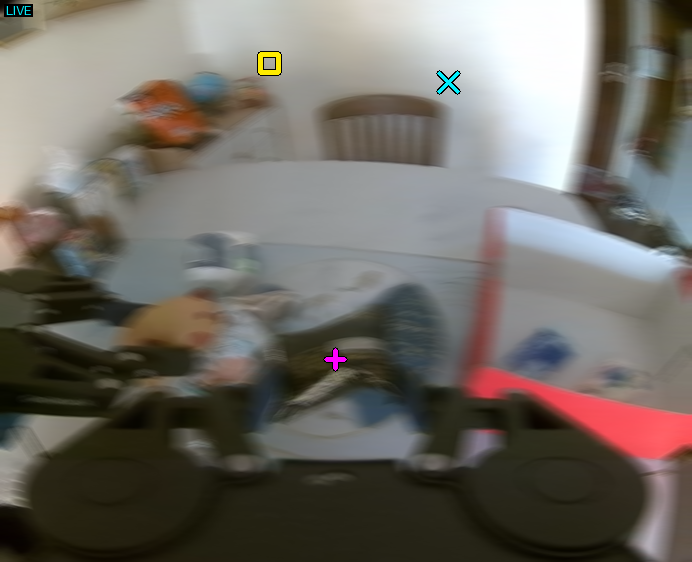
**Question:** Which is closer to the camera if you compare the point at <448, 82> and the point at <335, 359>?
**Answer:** the point at <335, 359>

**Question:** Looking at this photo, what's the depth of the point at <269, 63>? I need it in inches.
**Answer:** 40.9 in

